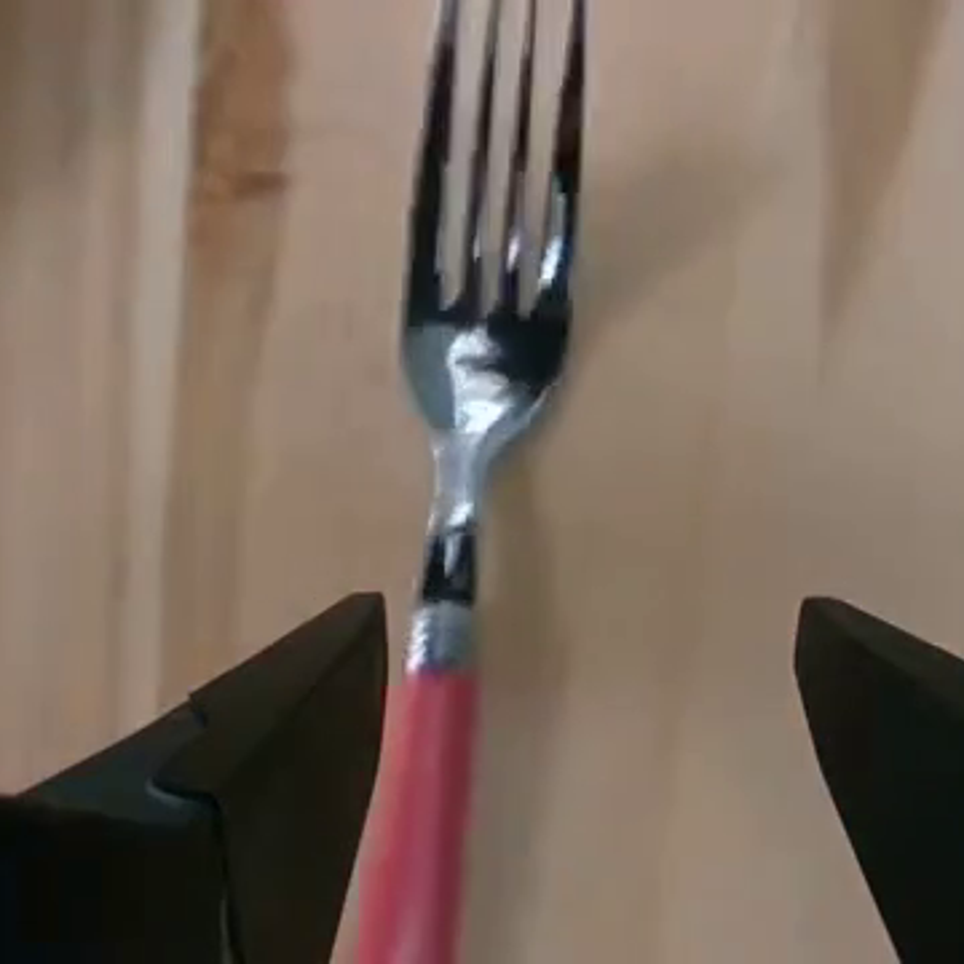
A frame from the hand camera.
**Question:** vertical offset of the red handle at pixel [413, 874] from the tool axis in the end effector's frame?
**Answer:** 50 millimetres down.

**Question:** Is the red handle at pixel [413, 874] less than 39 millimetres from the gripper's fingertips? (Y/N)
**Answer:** N.

